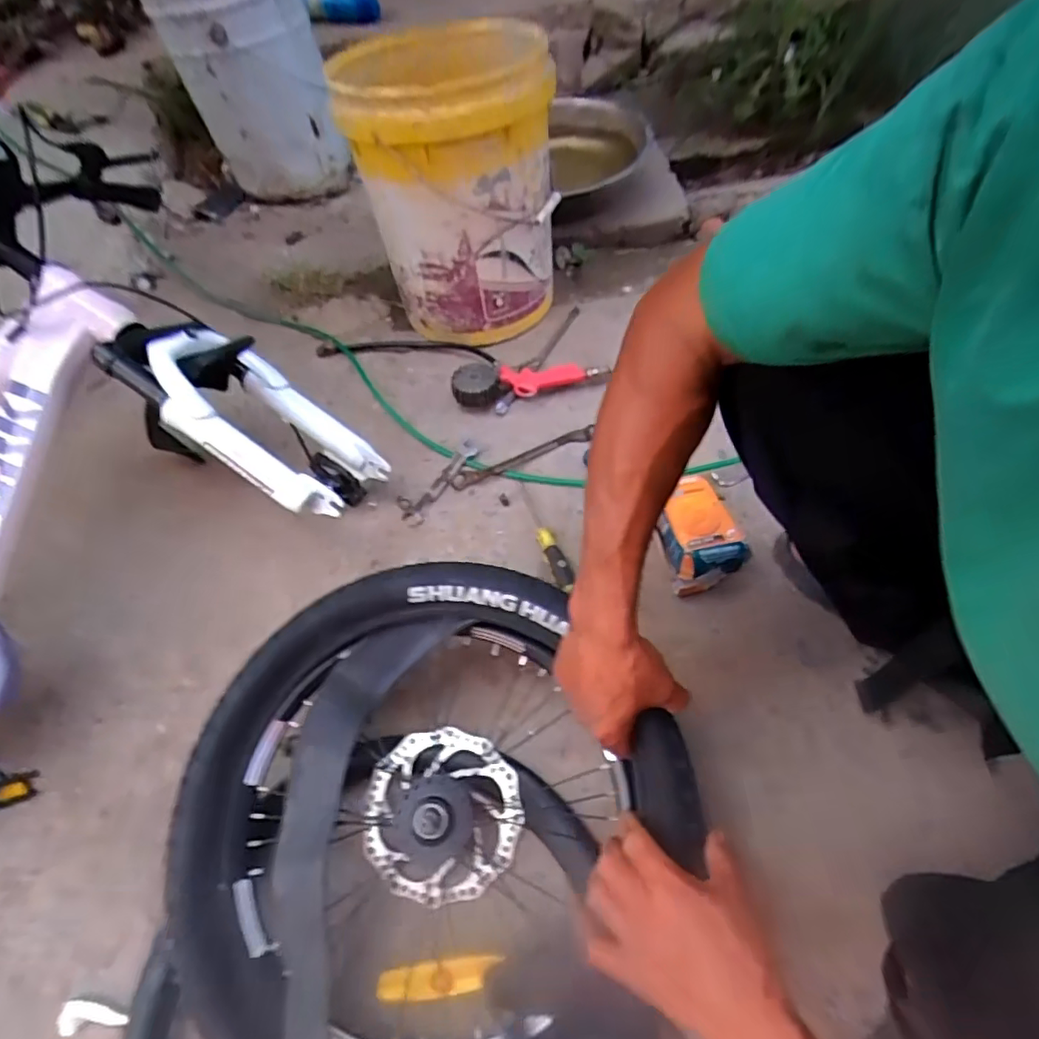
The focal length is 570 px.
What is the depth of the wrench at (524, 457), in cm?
82.3
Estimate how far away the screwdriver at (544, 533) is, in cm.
74.3
